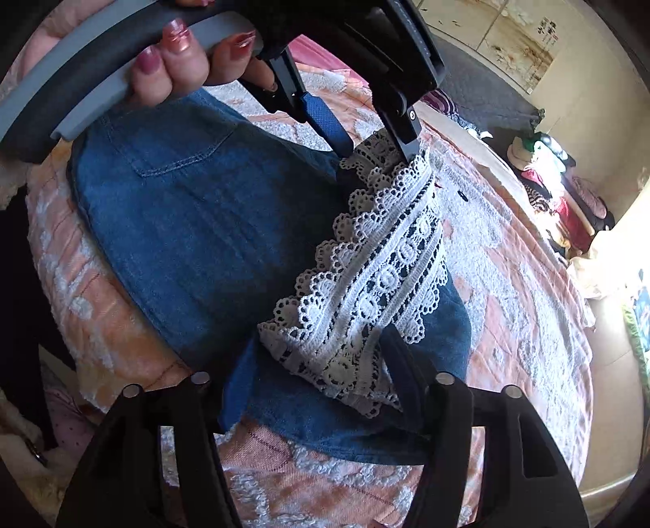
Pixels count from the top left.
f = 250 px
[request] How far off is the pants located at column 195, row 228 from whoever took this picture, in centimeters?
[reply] 11.7
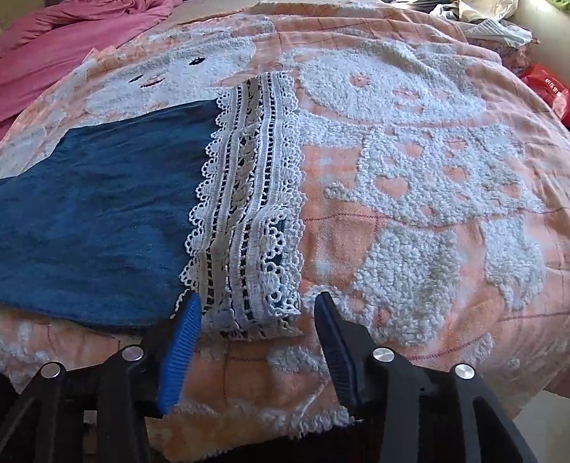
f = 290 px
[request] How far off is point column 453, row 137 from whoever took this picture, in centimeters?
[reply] 20.0
